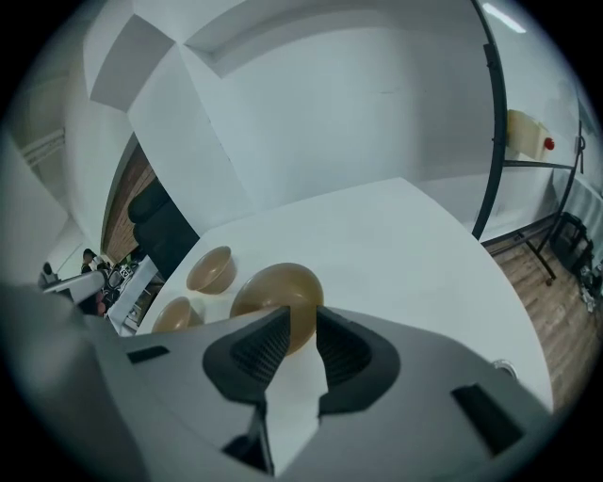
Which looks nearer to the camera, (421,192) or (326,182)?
(421,192)

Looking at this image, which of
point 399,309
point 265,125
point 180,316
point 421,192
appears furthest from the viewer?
point 265,125

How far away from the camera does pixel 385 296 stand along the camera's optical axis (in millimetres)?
154

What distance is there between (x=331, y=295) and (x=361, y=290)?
0.134 feet

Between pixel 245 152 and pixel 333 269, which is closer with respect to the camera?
pixel 333 269

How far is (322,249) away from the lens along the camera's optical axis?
0.26m

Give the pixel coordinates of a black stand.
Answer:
(498, 124)

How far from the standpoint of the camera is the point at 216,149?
370 mm

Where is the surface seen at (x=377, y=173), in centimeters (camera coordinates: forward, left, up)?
(52.3, -32.5, 27.8)

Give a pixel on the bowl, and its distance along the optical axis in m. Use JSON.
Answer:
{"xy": [274, 292], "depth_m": 0.161}

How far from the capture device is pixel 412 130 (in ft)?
1.25

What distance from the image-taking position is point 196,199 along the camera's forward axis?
500 millimetres

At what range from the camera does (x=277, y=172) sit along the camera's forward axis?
45.4 centimetres

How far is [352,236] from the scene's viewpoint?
0.835ft

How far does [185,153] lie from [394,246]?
0.67 m

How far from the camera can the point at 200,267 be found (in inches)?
11.06

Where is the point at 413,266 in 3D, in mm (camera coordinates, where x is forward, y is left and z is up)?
(166, -158, -38)

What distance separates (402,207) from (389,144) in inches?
14.75

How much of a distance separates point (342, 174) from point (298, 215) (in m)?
0.32
